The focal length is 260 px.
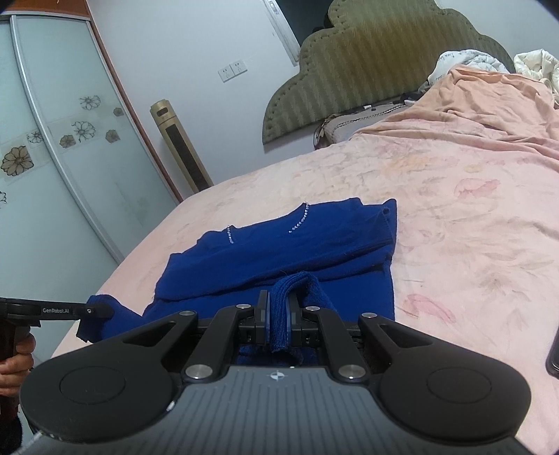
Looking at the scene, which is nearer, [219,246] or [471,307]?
[471,307]

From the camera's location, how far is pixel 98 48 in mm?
1193

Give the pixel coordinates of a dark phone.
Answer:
(554,350)

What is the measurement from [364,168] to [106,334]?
577mm

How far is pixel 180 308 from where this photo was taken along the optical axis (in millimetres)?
389

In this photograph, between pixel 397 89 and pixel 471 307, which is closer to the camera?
pixel 471 307

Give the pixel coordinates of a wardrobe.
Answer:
(52, 158)

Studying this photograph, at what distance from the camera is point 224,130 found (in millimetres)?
1590

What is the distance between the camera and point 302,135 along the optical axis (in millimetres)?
1579

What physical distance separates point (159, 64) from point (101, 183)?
3.004ft

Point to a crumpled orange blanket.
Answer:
(489, 116)

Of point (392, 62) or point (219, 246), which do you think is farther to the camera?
point (392, 62)

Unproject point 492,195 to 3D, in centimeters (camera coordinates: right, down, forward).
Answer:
(31.4, -5.7, 28.0)

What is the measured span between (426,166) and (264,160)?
1349mm

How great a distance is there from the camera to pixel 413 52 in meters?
1.195

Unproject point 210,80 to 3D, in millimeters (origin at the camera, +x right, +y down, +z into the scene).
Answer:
(-432, -991, 1430)

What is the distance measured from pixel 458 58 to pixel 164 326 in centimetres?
105.2

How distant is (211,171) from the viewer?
68.25 inches

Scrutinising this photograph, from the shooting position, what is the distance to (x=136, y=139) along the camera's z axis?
152.2 cm

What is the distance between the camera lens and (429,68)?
123.2 cm
